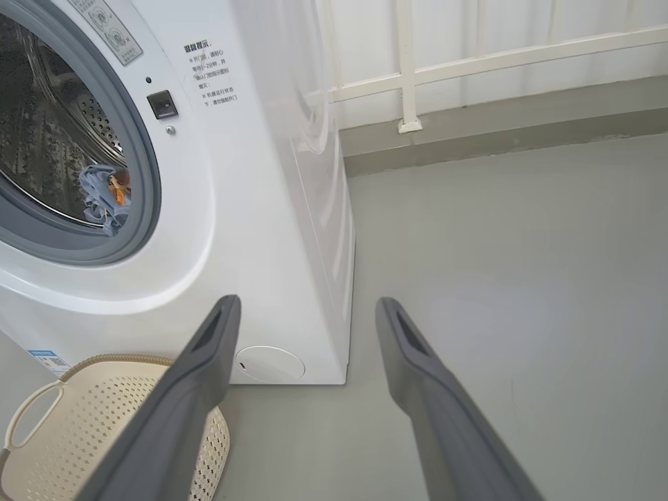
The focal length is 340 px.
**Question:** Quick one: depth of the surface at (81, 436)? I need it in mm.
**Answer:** 502 millimeters.

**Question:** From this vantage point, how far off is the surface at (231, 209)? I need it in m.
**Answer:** 0.336 meters.

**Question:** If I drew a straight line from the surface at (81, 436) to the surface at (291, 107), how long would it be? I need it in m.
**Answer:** 0.593 meters.

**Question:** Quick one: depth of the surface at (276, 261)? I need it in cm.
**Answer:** 37.5 centimeters.

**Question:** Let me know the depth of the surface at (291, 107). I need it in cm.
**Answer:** 36.0 centimeters.

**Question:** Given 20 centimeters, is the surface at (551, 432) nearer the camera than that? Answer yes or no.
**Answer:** No.

